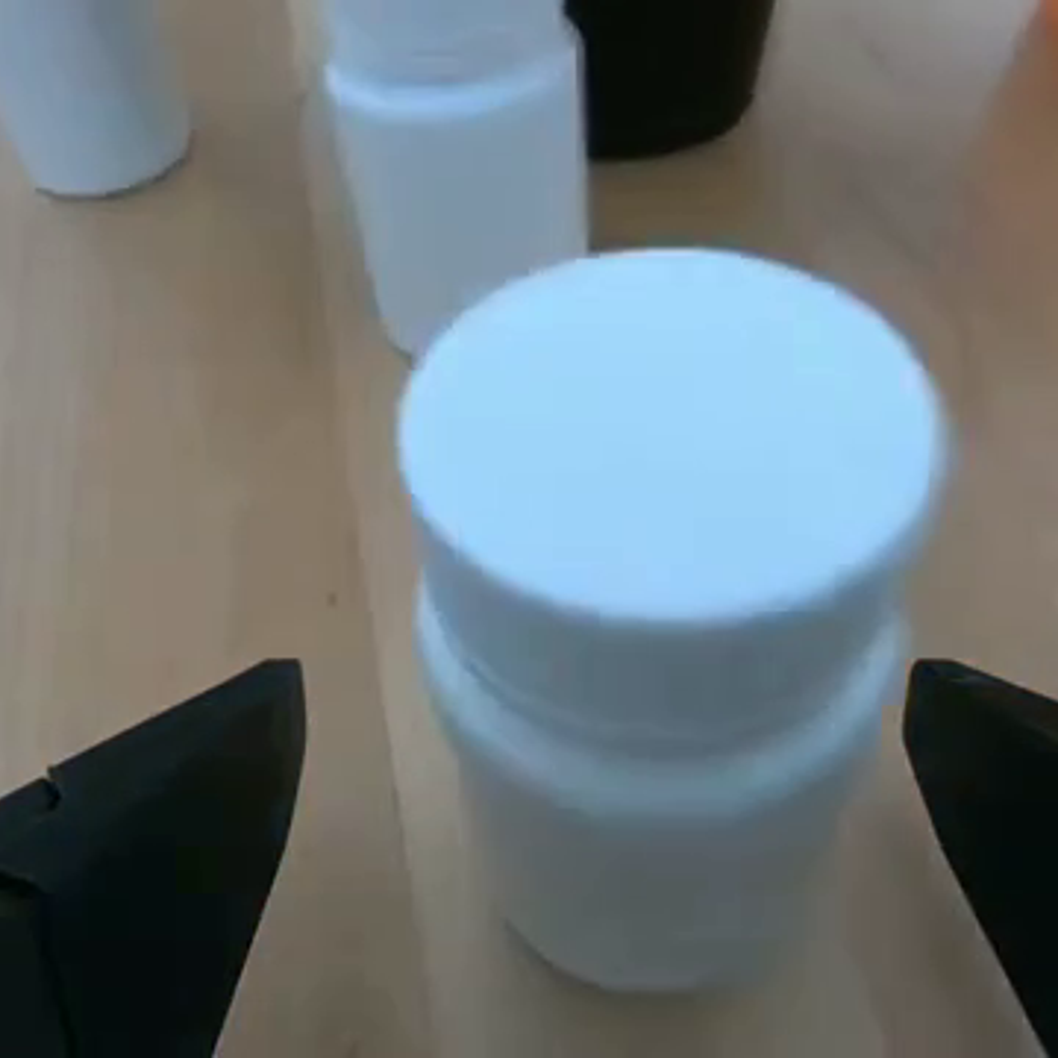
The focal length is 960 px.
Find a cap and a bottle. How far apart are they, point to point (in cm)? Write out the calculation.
Cap: pixel (677, 436), depth ≈ 6.1 cm
Bottle: pixel (451, 74), depth ≈ 13.5 cm
Offset across the image ≈ 6.2 cm
Depth offset = 13.5 - 6.1 = 7.4 cm
Distance = √(offset across the image² + depth offset²) = √(6.2² + 7.4²) = 9.7 cm
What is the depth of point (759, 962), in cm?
10.6
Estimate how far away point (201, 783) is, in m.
0.080
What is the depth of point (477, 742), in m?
0.072
